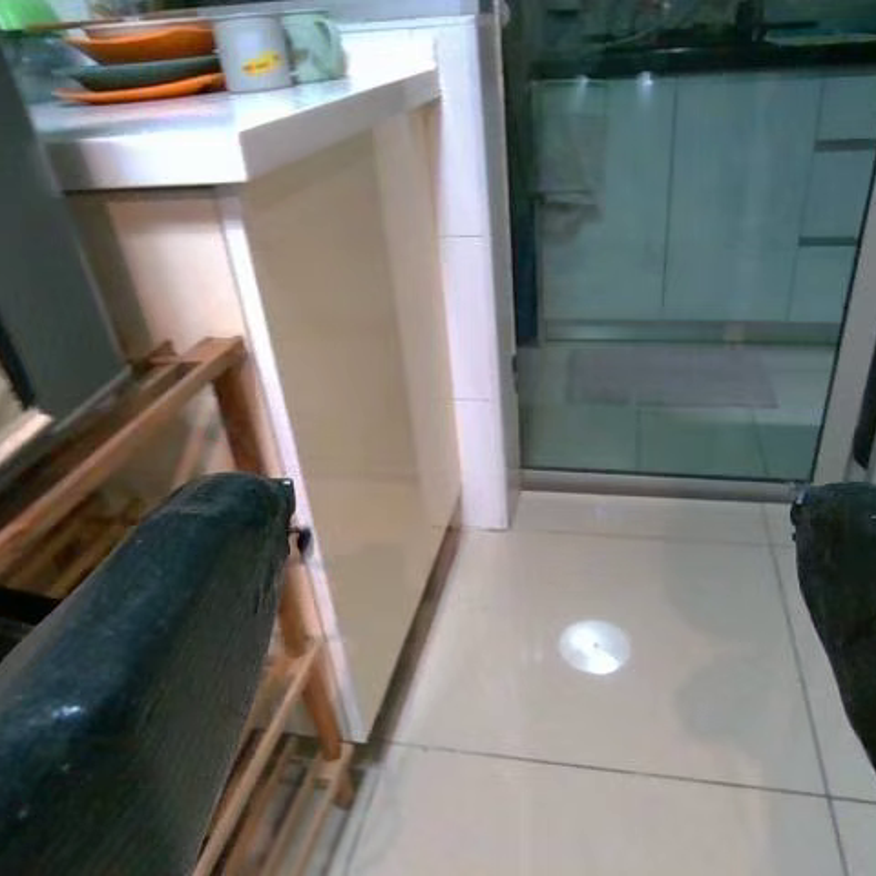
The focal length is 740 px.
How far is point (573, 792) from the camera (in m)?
0.866
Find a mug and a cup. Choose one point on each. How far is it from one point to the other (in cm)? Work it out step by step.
Mug: at (316, 46), depth ~ 86.5 cm
Cup: at (252, 41), depth ~ 82.0 cm
Difference across the image ~ 6.3 cm
Depth difference = 86.5 - 82.0 = 4.5 cm
Straight-line distance = sqrt(difference across the image**2 + depth difference**2) = sqrt(6.3**2 + 4.5**2) = 7.7 cm
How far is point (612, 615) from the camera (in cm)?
108.6
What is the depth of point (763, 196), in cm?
109.1
